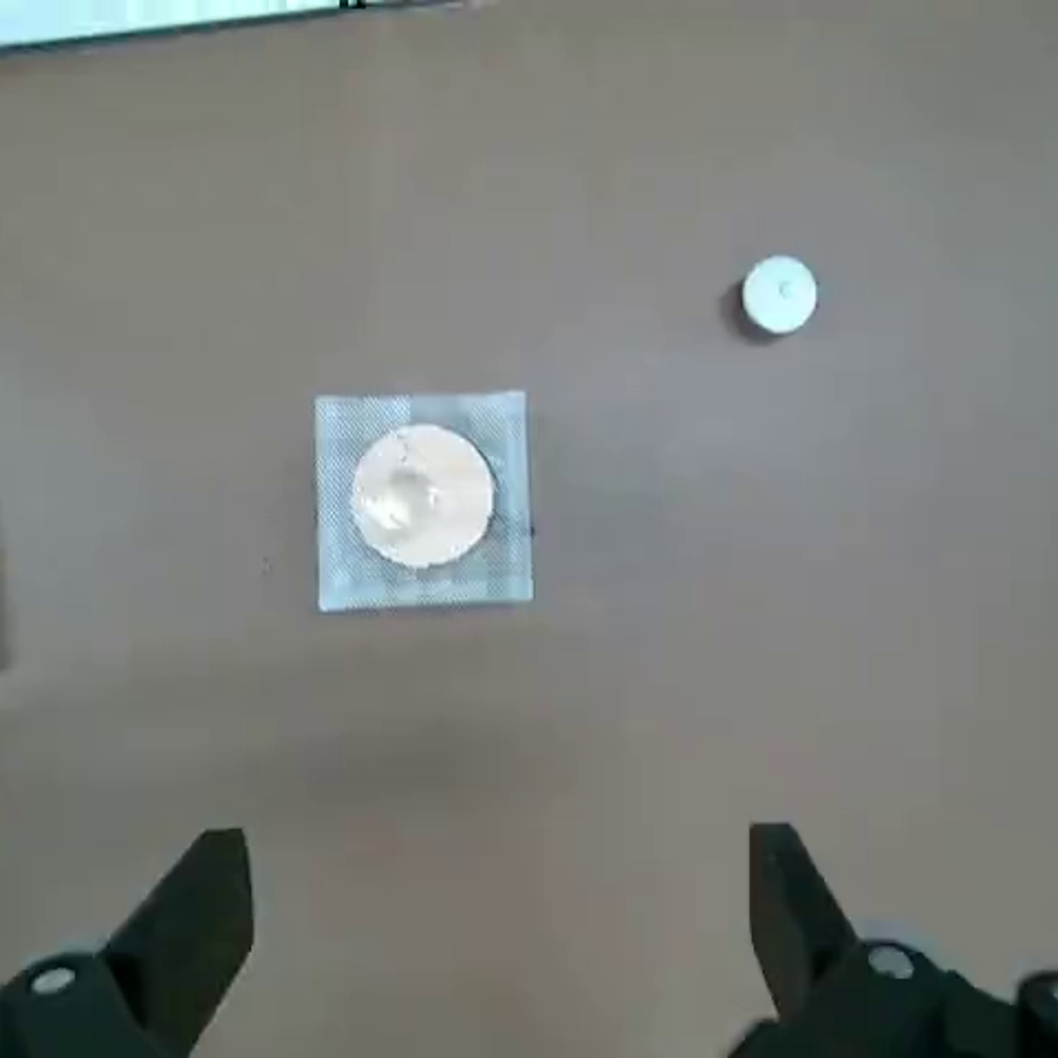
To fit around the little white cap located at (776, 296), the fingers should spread 5.4 cm.
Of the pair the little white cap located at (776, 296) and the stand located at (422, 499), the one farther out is the little white cap.
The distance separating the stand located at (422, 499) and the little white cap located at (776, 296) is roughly 29.4 cm.
